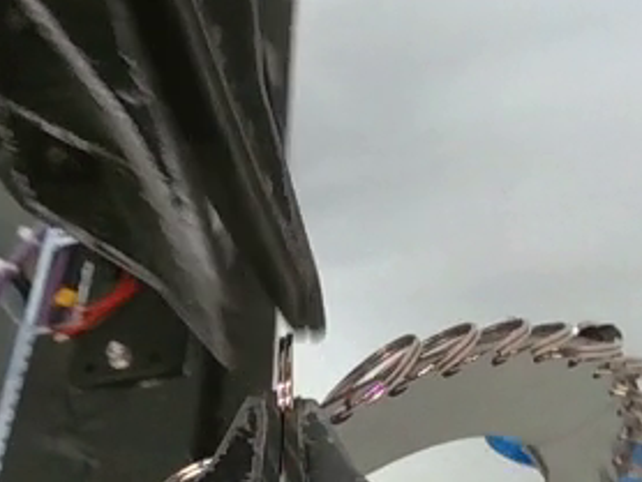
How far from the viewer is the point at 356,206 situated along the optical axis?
52.0 centimetres

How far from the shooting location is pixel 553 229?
1.510ft

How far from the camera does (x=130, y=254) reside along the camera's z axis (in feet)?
0.593

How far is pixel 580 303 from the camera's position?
0.428 metres

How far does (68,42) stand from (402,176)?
0.377 metres

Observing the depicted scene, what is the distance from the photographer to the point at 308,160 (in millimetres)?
561

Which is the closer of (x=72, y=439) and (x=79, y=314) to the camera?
(x=72, y=439)

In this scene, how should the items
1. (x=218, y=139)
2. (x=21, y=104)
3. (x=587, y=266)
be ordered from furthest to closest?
(x=587, y=266) → (x=21, y=104) → (x=218, y=139)

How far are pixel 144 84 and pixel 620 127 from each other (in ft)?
1.257

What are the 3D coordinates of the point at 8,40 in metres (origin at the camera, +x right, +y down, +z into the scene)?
(-0.062, -0.040, 0.179)

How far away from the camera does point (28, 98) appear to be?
0.183 meters

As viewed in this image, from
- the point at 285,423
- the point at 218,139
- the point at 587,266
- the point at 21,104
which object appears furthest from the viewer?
the point at 587,266

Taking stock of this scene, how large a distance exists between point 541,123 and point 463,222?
7.6cm

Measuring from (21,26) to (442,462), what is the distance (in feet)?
0.937

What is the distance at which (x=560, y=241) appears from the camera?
1.491 ft

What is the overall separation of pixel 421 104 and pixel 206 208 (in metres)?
0.406

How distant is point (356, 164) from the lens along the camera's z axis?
0.541m

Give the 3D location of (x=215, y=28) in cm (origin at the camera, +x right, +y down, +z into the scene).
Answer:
(-1.8, -3.7, 16.0)

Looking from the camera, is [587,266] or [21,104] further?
[587,266]

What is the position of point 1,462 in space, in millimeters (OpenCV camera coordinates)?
(-177, 122, 486)

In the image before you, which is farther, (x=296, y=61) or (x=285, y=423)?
(x=296, y=61)

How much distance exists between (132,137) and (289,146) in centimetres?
42.3

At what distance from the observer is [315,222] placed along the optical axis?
52.4cm
